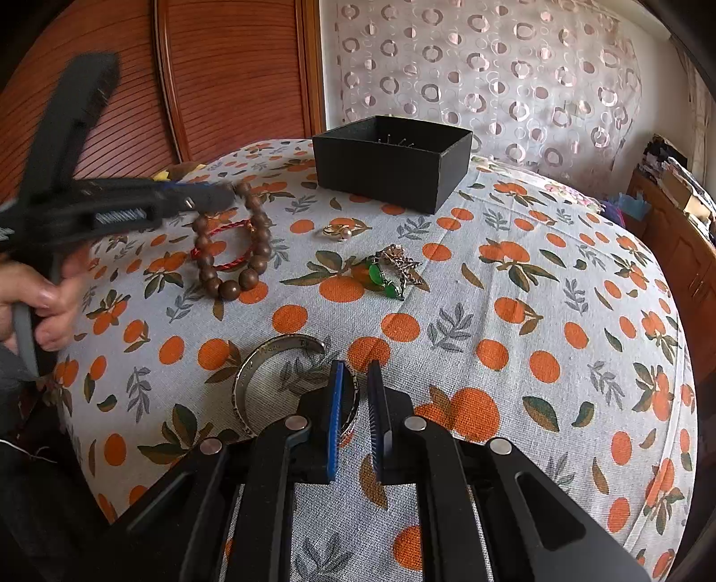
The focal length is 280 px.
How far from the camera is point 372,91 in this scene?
1674 mm

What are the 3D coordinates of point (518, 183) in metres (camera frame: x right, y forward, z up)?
(0.203, 0.278, 0.147)

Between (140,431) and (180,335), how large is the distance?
68 millimetres

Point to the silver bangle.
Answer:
(269, 353)

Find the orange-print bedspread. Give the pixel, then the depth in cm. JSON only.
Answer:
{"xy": [536, 313], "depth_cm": 15.0}

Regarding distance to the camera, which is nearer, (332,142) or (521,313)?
(521,313)

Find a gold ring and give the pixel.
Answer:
(335, 230)

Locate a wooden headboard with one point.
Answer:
(223, 66)

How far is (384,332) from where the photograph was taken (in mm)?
147

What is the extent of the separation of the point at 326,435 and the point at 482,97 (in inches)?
83.11

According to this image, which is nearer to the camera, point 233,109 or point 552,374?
point 552,374

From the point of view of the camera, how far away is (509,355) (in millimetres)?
132

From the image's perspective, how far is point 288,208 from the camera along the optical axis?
24.3cm

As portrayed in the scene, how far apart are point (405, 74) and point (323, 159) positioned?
1.988m

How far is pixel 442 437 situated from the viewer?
71 mm

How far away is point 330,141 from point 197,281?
0.166m

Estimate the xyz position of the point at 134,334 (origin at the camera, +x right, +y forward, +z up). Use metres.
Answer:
(-0.159, 0.150, -0.023)

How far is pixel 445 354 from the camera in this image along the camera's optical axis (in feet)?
0.444

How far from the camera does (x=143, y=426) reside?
107 millimetres

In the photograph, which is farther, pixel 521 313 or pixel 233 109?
pixel 233 109

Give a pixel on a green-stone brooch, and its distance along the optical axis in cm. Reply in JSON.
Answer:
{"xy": [392, 270], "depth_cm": 17.9}

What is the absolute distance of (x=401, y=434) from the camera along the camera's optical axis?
7.6 centimetres
